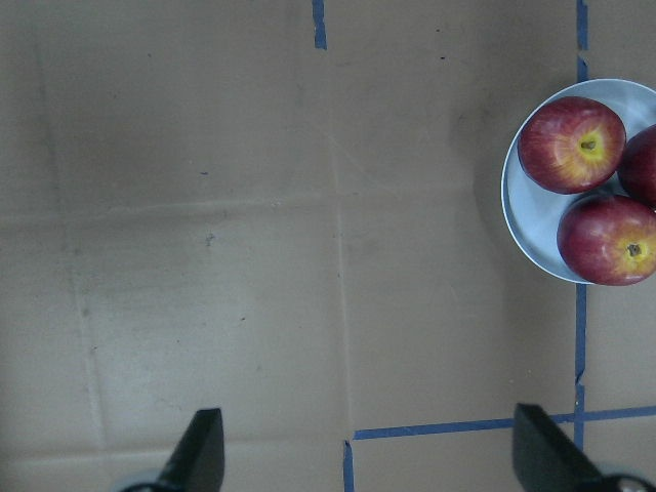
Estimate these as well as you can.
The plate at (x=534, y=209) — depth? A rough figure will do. Somewhere near 44 centimetres.
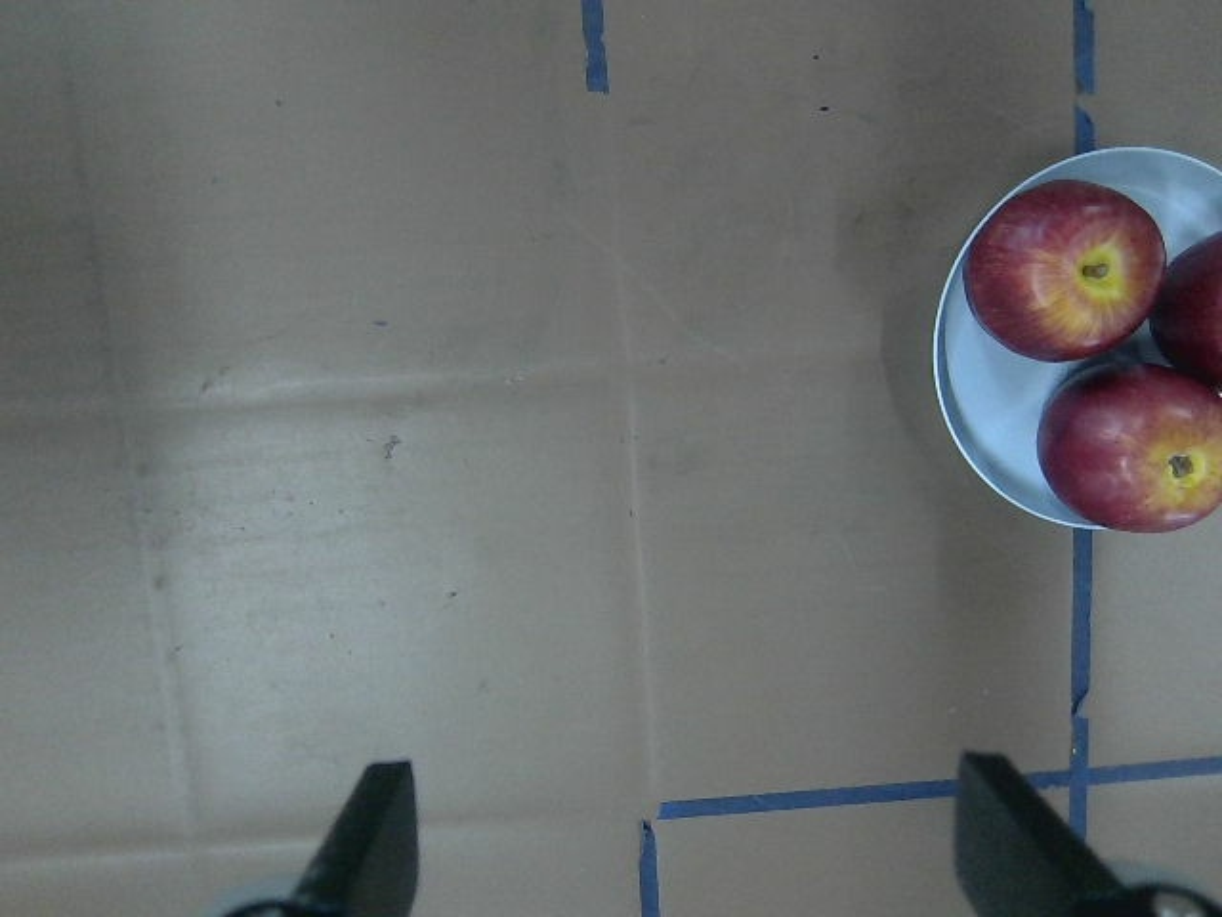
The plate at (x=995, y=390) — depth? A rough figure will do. Somewhere near 44 centimetres.
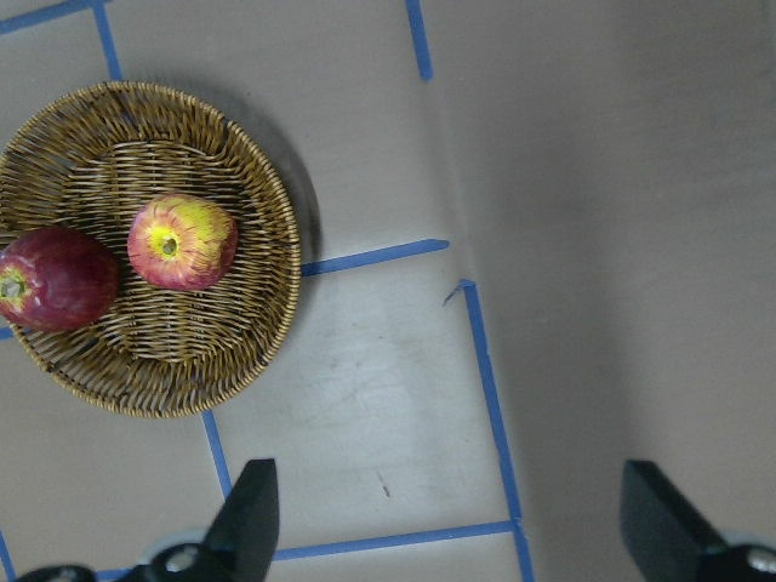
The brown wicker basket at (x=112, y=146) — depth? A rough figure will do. Somewhere near 44 centimetres.
